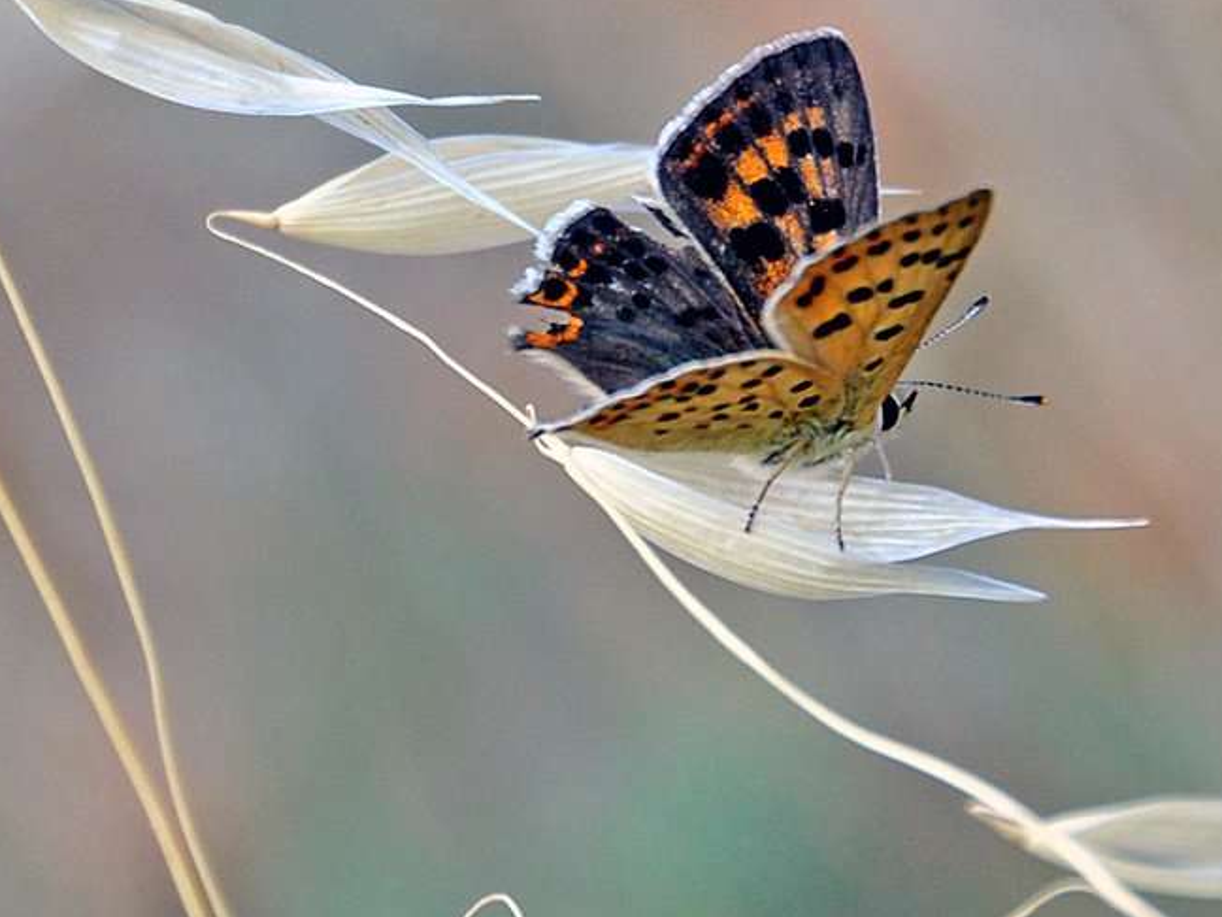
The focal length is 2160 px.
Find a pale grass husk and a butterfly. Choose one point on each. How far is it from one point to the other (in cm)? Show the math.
Pale grass husk: pixel (804, 521), depth: about 8.9 cm
Butterfly: pixel (751, 274), depth: about 9.4 cm
Gap across the image: about 1.1 cm
Depth gap = 9.4 - 8.9 = 0.5 cm
Straight-line distance = sqrt(gap across the image^2 + depth gap^2) = sqrt(1.1^2 + 0.5^2) = 1.2 cm
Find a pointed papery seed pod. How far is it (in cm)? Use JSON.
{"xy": [214, 59], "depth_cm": 8.7}
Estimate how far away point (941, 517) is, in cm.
8.7
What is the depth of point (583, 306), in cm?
9.3
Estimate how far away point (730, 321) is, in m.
0.096
